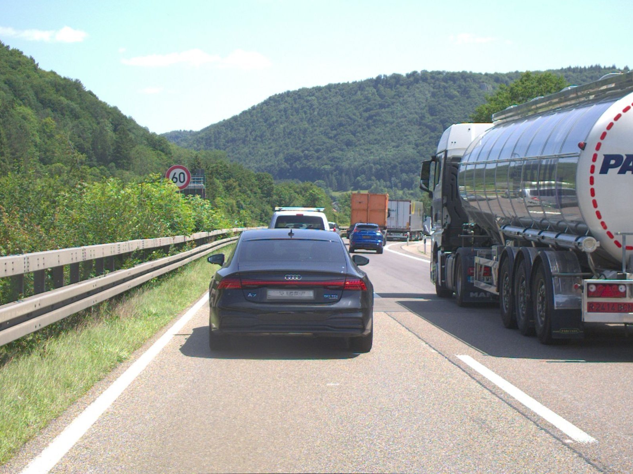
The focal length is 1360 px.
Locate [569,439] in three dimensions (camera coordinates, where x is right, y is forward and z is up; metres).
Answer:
(1.75, 9.42, -1.40)

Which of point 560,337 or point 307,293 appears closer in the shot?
point 307,293

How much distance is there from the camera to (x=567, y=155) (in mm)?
16999

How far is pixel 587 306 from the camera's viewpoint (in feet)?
52.1

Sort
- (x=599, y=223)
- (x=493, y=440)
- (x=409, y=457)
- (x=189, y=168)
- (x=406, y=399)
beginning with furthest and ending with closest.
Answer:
(x=189, y=168), (x=599, y=223), (x=406, y=399), (x=493, y=440), (x=409, y=457)

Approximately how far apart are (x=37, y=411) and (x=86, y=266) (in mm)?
8192

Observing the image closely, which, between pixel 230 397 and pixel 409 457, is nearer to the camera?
pixel 409 457

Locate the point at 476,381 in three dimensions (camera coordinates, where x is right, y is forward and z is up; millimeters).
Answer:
(1514, 12820, -1360)

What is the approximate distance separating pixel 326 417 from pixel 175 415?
1162 mm

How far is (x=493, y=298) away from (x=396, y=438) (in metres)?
14.7

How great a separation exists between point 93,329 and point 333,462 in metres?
8.10

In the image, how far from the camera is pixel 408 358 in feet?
48.9

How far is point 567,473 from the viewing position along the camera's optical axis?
8204 millimetres

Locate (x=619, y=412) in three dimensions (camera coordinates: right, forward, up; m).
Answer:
(2.41, 10.81, -1.39)

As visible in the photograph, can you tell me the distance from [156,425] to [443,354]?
6.09 meters

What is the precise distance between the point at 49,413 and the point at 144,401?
117 cm

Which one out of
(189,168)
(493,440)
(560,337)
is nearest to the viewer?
(493,440)

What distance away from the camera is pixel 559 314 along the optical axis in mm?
16765

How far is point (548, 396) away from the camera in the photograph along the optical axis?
1169cm

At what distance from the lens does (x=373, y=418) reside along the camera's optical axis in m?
10.4

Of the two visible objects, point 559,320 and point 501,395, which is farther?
point 559,320

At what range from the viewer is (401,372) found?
44.4 feet

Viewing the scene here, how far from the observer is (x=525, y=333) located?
1847cm
